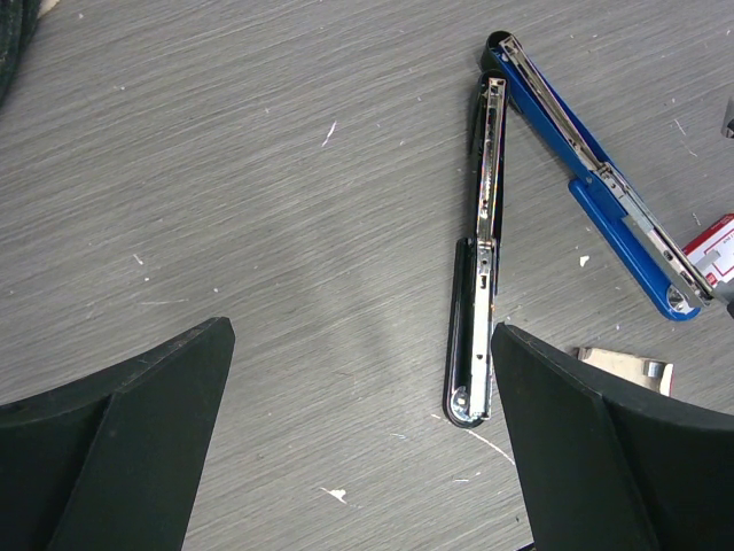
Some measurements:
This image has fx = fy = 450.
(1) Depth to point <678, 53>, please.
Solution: Point <678, 53> is at a depth of 405 millimeters.
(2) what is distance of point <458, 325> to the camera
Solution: Looking through the camera, point <458, 325> is about 360 millimeters away.
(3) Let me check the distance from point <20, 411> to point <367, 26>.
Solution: The segment joining point <20, 411> and point <367, 26> has a length of 403 millimeters.
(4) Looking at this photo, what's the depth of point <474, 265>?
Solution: The camera is separated from point <474, 265> by 352 millimeters.
